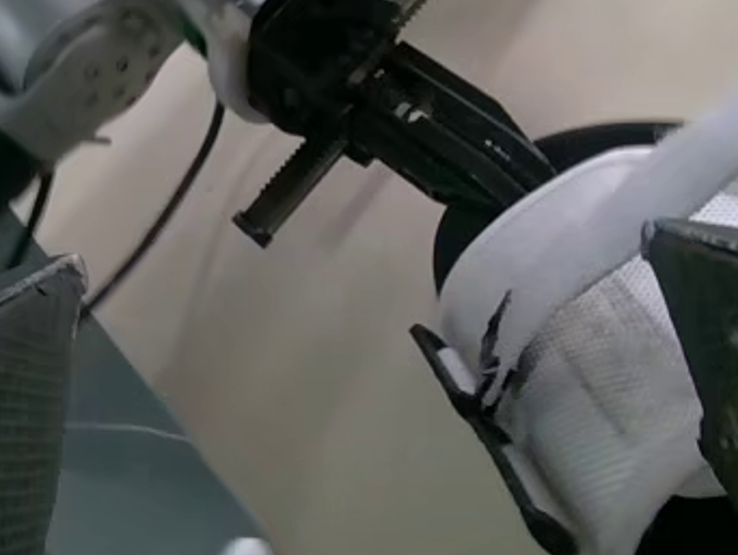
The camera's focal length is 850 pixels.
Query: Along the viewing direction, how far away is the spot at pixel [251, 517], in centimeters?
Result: Depth: 26.6 centimeters.
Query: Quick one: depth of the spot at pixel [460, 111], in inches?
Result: Roughly 8.9 inches from the viewpoint.
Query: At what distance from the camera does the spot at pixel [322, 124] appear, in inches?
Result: About 9.4 inches.
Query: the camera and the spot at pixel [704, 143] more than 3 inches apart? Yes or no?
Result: Yes
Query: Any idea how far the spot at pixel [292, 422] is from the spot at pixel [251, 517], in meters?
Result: My estimate is 0.031 meters.
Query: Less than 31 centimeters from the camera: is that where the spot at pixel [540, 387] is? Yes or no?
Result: Yes
